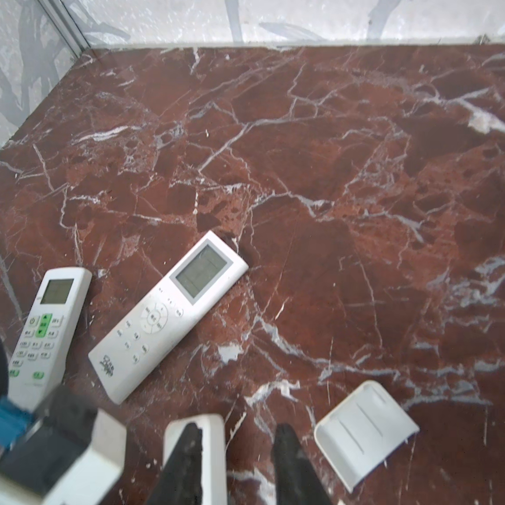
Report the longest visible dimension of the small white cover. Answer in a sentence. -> That's around 5.5 centimetres.
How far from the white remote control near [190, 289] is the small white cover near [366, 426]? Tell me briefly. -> approx 16.3 centimetres
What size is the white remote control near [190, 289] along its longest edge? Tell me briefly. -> Probably 15.1 centimetres.
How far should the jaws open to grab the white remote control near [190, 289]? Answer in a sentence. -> I'd estimate 5.2 centimetres.
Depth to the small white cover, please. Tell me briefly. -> Maybe 19.1 centimetres.
